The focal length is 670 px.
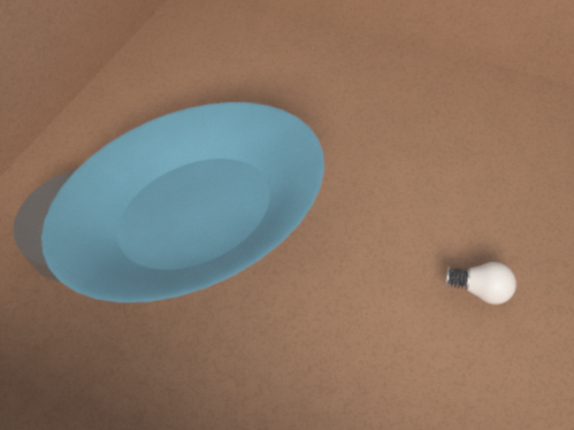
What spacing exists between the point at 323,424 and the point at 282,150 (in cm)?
15.1

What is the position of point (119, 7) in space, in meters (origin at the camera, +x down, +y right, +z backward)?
(-0.154, -0.124, -0.497)

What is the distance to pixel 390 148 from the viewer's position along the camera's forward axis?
0.43 meters

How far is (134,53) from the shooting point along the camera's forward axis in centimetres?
51.1

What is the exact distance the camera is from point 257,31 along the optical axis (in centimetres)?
51.3

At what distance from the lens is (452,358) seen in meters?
0.35

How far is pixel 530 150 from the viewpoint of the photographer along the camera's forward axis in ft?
1.38

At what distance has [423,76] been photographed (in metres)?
0.47

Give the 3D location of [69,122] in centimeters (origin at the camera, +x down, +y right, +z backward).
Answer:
(-6.5, -15.1, -47.6)

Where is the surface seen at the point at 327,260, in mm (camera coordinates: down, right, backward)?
(26, 24, -392)

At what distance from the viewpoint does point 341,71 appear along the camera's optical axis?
1.572ft

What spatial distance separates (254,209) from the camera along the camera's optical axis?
369mm

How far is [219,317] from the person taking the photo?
378mm
